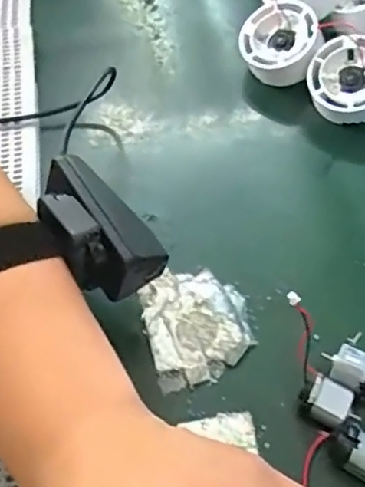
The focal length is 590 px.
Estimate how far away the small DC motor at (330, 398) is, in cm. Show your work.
Opposite edges: (303, 388), (349, 416)
Actual size ≈ 2.5 cm
Apparent size = √((349 - 303)² + (416 - 388)²) = 54 px
Distance = focal length · actual size / apparent size = 590 · 2.5 / 54 = 27.3 cm
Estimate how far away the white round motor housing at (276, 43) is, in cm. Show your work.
Opposite edges: (282, 0), (282, 87)
Actual size ≈ 6.1 cm
Apparent size = 87 - 0 = 87 px
Distance = focal length · actual size / apparent size = 590 · 6.1 / 87 = 41.4 cm
